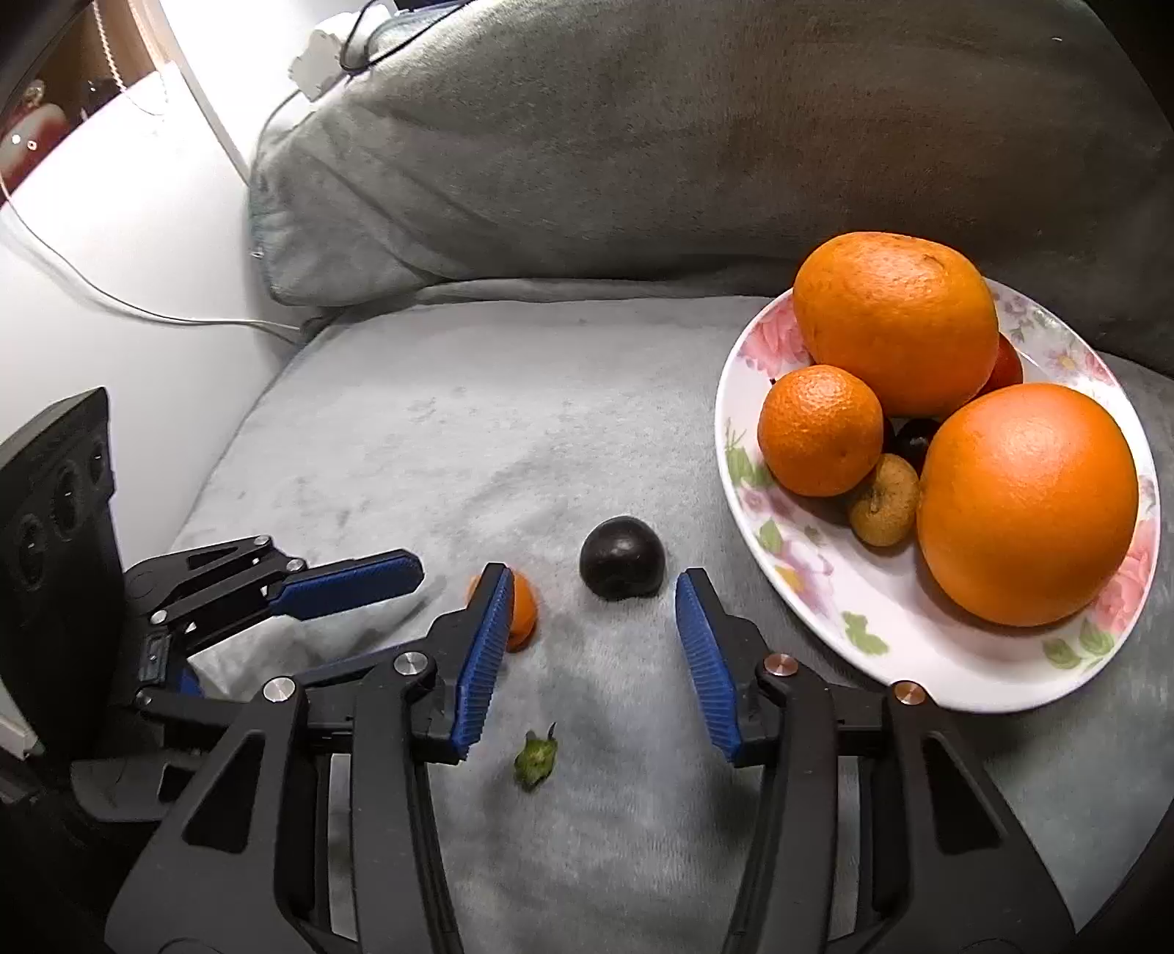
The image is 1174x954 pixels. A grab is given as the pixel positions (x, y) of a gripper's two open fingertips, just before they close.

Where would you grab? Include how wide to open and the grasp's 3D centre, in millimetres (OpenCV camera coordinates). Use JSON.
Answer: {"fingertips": [[623, 507], [631, 622]], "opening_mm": 42, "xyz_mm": [12, 32, 146]}

